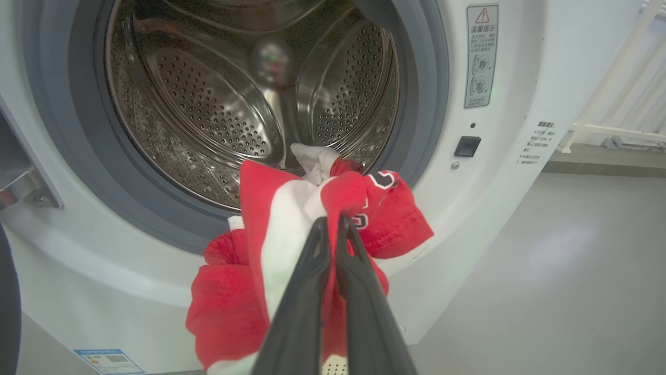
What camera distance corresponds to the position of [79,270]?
25.5 centimetres

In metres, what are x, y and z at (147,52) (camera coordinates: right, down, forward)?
(-0.359, -0.284, 0.464)

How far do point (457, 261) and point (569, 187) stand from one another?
138.4cm

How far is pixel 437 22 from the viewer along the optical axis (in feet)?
0.61

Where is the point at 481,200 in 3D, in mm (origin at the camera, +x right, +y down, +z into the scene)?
(169, 0, 289)

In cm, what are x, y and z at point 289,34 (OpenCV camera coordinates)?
(-8.5, -31.9, 47.3)

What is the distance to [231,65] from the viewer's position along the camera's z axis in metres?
0.50

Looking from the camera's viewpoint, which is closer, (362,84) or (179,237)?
(179,237)

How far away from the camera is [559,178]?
1314 mm

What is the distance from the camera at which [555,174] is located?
1352 mm

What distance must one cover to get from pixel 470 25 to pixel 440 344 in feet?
2.02

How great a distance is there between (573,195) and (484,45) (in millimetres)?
1449

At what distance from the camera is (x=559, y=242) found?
0.90 metres

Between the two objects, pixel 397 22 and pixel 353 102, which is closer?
pixel 397 22

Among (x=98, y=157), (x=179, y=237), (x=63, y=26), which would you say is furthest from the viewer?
(x=179, y=237)

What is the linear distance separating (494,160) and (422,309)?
29.0cm

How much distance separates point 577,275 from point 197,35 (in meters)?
1.22

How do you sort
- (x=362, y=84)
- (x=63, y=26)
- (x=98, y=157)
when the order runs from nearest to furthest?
(x=63, y=26), (x=98, y=157), (x=362, y=84)

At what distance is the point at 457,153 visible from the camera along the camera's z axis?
0.27m

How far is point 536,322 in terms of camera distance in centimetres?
63.8

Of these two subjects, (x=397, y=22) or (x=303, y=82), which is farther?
(x=303, y=82)

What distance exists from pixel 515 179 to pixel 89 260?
47.7 cm

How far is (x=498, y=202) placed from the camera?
0.968ft
